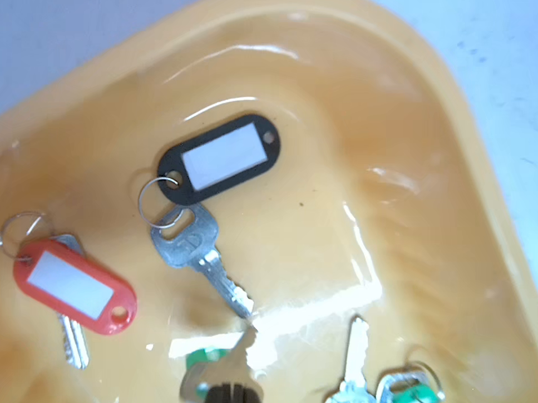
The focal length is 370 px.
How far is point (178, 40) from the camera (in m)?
0.077
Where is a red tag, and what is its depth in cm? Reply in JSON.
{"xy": [57, 277], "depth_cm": 14.1}
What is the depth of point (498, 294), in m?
0.106
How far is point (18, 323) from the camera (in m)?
0.146
